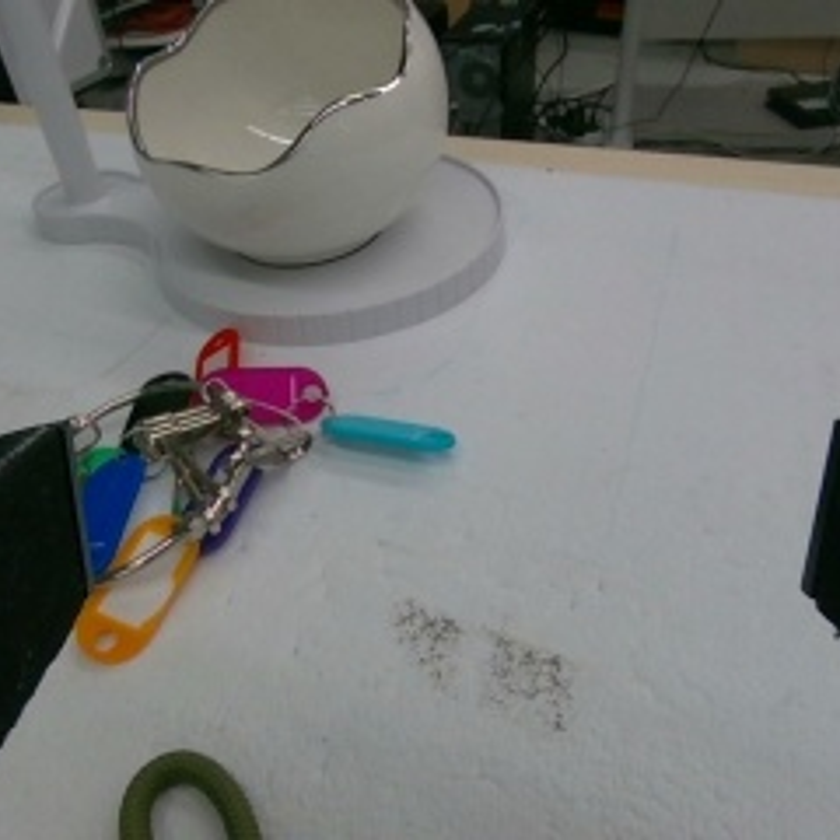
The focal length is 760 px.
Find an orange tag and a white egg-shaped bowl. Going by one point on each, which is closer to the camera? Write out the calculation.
Orange tag: pixel (113, 638), depth ≈ 21.6 cm
White egg-shaped bowl: pixel (288, 99), depth ≈ 36.7 cm
Comparison: 21.6 < 36.7
Closer: orange tag
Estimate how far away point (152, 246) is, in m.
0.37
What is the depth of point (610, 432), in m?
0.26
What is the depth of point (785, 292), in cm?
31.0
